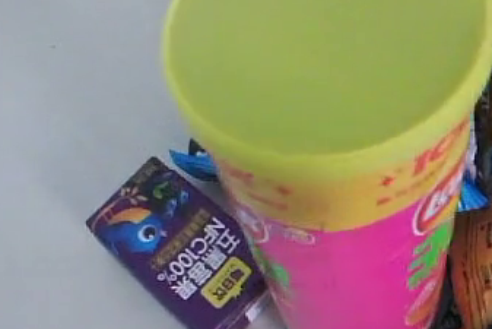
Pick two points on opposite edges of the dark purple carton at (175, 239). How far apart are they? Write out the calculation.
Actual size ~ 9.2 cm
Endpoints: (123, 187), (253, 317)
Size in pixels = sqrt((253 - 123)**2 + (317 - 187)**2) = 184 px
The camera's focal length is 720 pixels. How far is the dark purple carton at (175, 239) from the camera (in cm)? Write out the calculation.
Distance from the camera = focal length * actual size / size in pixels = 720 * 9.2 / 184 = 36.0 cm
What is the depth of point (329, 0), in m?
0.160
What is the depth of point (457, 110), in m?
0.143
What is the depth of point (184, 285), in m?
0.328
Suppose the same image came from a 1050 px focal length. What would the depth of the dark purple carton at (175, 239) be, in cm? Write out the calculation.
Distance from the camera = focal length * actual size / size in pixels = 1050 * 9.2 / 184 = 52.5 cm
